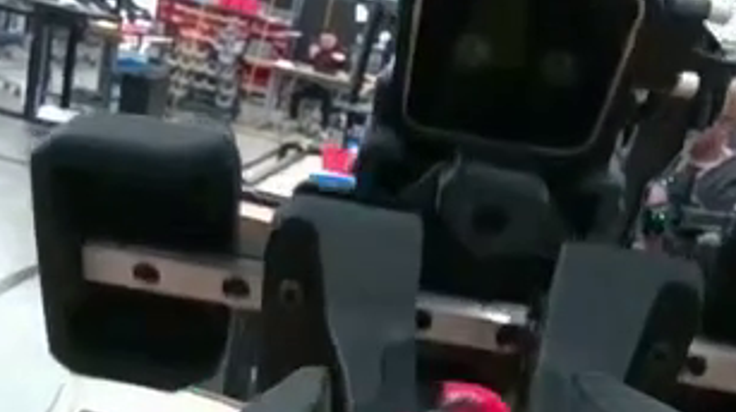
which nearer the point at (617, 51) vs the point at (97, 15): The point at (617, 51).
camera depth of the point at (82, 348): 0.177 m.
sensor-to-point at (209, 338) distance: 0.189 m.
real distance the point at (82, 348) to the point at (617, 51): 0.135 m.
